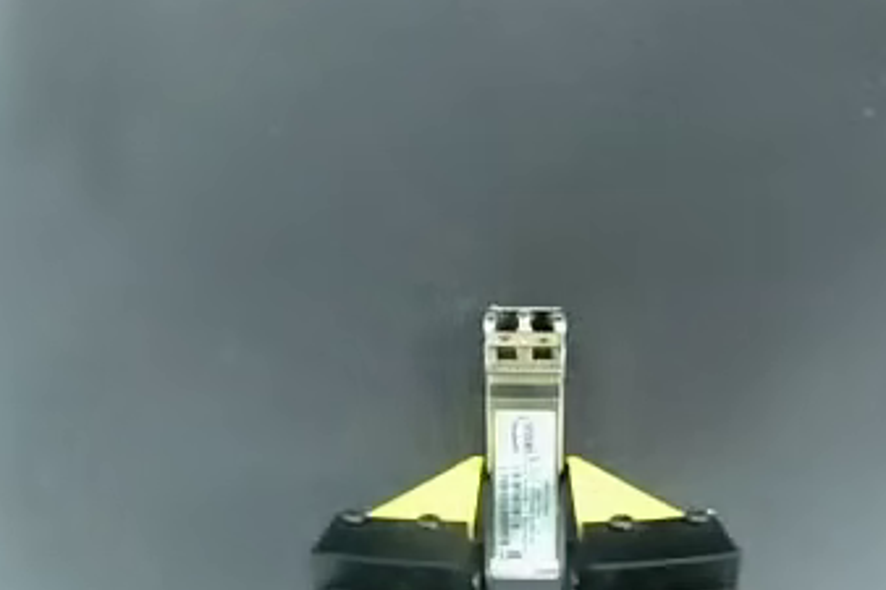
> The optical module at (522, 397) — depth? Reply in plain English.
In this image, the depth of the optical module at (522, 397) is roughly 9.8cm.
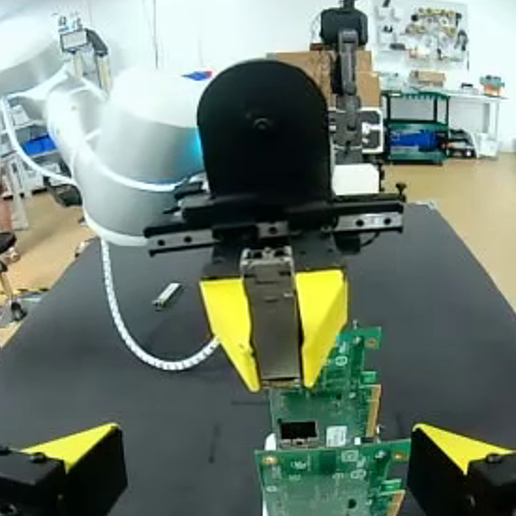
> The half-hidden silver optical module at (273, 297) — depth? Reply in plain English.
In this image, the depth of the half-hidden silver optical module at (273, 297) is roughly 12.3cm.
